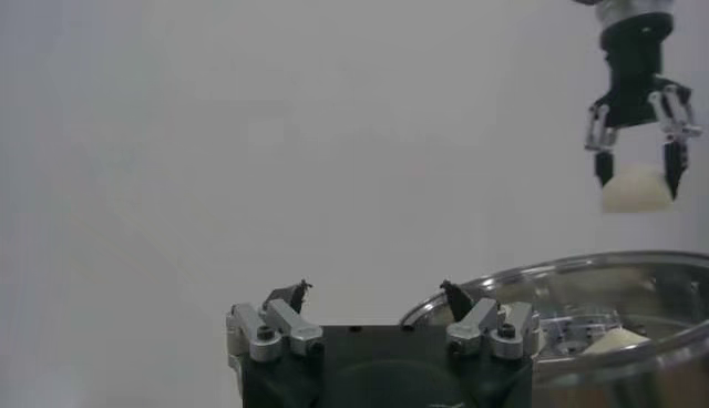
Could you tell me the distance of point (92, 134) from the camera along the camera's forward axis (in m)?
0.69

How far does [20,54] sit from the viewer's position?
0.69m

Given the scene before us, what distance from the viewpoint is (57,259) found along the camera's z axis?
2.242 feet

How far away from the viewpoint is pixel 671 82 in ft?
1.21

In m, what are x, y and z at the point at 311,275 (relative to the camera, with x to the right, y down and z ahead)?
(-0.084, 0.133, 0.693)

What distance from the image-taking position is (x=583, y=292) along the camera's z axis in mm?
436

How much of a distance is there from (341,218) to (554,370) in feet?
1.66

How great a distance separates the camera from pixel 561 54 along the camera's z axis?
2.348 feet

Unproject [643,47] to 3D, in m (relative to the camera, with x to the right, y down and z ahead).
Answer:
(0.306, -0.169, 0.385)

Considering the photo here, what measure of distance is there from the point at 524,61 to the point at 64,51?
89.1 cm

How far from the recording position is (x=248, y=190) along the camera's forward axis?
0.70m

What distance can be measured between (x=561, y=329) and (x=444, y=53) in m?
0.53

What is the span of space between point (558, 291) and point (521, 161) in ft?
1.08

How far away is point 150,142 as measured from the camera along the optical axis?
0.69m

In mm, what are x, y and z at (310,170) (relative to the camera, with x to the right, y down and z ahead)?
(-87, -68, 700)

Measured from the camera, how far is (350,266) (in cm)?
69.5

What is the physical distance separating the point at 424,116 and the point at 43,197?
744 mm

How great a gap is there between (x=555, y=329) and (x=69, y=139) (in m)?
0.88
